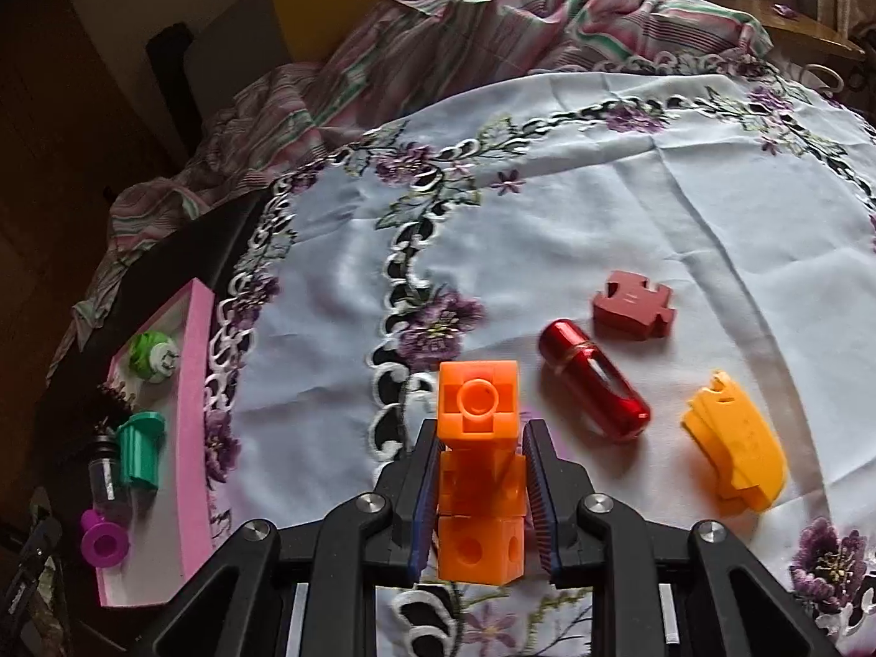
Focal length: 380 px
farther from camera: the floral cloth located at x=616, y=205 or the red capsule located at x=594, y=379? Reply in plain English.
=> The floral cloth, I'd say.
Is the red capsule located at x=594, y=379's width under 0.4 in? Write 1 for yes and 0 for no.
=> 0
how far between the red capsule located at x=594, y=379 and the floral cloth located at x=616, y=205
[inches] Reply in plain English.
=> They're about 6.1 in apart.
